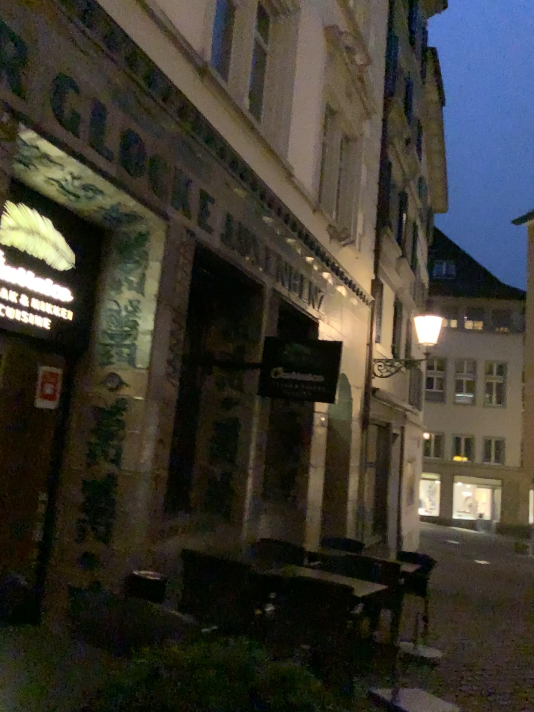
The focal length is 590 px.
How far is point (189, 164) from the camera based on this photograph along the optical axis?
15.5 feet

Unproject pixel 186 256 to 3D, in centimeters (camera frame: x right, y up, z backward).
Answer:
(-64, 74, -471)

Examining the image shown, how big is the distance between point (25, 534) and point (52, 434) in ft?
2.59

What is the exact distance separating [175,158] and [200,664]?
12.8ft

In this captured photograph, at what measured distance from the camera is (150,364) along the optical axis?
4.20 meters

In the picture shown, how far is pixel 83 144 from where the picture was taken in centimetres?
361

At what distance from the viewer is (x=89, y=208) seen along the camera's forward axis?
3.93 metres

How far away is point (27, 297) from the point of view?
12.4ft

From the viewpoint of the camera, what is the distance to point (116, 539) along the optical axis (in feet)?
13.7

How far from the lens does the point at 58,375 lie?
4.37 meters

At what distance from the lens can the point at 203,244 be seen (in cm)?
488

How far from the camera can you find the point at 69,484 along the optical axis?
4203mm

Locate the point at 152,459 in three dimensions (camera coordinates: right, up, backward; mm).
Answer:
(-808, -791, -4203)

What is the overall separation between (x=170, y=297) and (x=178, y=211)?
0.71 meters

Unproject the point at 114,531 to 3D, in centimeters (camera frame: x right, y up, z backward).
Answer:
(-107, -129, -416)
